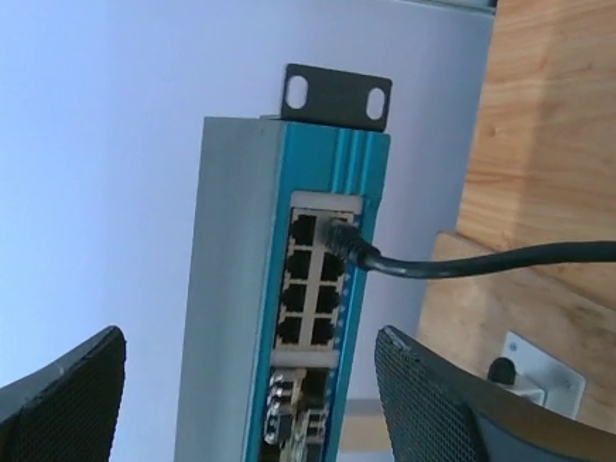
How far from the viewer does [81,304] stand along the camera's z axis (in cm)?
62.2

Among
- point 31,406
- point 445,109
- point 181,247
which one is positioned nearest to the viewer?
point 31,406

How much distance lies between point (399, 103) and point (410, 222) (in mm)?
146

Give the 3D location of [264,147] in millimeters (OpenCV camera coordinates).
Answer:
(-18, -34, 228)

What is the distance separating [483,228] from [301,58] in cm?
28.0

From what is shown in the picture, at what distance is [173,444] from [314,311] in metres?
0.560

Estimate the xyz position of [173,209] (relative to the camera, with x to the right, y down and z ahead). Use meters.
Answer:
(-0.159, -0.025, 0.637)

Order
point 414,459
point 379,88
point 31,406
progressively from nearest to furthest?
1. point 31,406
2. point 414,459
3. point 379,88

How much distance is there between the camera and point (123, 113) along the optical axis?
0.601 m

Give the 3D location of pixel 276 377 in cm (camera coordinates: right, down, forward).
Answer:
(-1.3, 6.0, 22.2)

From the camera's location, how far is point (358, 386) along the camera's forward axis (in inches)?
28.68

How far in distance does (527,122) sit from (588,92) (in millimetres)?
75

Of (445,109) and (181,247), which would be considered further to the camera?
(445,109)

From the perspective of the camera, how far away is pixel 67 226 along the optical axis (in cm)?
60.3

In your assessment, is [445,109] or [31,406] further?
[445,109]

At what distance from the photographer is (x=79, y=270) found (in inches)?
24.22

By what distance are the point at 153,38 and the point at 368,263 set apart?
505mm

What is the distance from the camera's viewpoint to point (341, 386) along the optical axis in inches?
9.17

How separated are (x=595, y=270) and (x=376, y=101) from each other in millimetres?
326

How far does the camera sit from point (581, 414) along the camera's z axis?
447 mm

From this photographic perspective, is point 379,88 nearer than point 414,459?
No

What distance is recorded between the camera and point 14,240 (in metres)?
0.585

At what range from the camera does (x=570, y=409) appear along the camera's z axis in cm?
45.8
